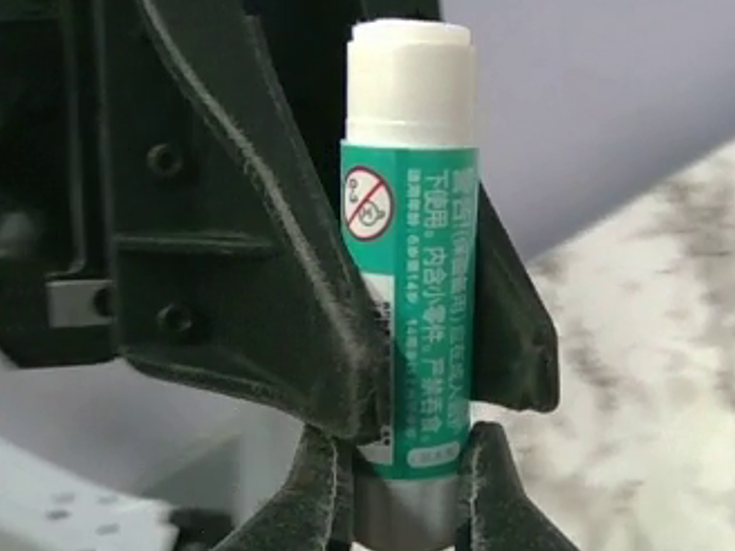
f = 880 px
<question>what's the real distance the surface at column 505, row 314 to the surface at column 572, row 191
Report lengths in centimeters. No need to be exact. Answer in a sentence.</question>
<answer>distance from the surface at column 505, row 314 to the surface at column 572, row 191 is roughly 66 centimeters</answer>
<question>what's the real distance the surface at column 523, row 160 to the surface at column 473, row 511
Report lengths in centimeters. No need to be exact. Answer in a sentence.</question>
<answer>distance from the surface at column 523, row 160 to the surface at column 473, row 511 is roughly 66 centimeters</answer>
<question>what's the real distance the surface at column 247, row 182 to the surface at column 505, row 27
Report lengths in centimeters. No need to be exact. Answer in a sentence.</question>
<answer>distance from the surface at column 247, row 182 to the surface at column 505, row 27 is roughly 57 centimeters</answer>
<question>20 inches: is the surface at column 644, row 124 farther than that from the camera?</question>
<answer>Yep</answer>
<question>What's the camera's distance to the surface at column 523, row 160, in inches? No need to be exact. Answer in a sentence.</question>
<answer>The camera is separated from the surface at column 523, row 160 by 29 inches.</answer>
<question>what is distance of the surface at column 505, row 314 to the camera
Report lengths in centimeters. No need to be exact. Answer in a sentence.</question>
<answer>The estimated depth of the surface at column 505, row 314 from the camera is 12 centimeters.</answer>
